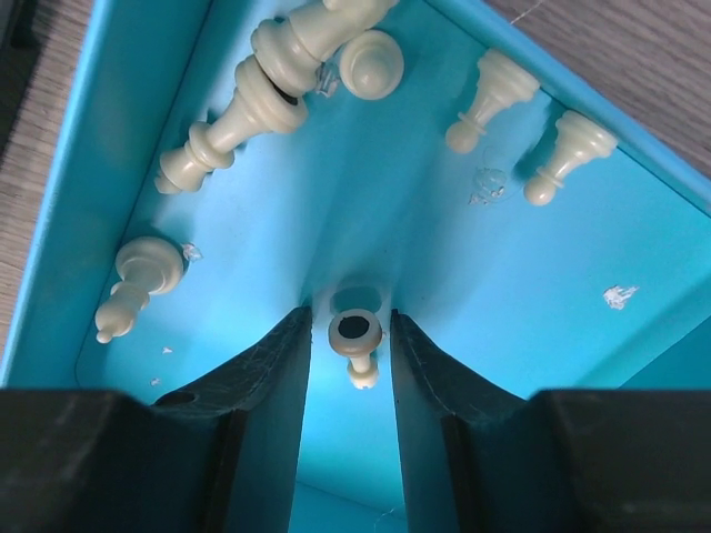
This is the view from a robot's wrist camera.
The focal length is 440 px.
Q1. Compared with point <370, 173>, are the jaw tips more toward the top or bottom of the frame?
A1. The jaw tips are closer to the bottom edge than point <370, 173>.

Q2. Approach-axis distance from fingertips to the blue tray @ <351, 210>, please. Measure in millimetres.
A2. Approx. 15 mm.

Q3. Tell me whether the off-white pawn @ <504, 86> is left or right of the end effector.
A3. Going by the photo, right.

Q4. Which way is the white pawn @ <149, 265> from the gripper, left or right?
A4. Left, judging by the image.

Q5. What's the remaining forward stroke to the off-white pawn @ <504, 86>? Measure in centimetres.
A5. Something like 1.4 cm.

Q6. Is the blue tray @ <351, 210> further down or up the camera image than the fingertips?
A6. The blue tray @ <351, 210> is further up in the camera image.

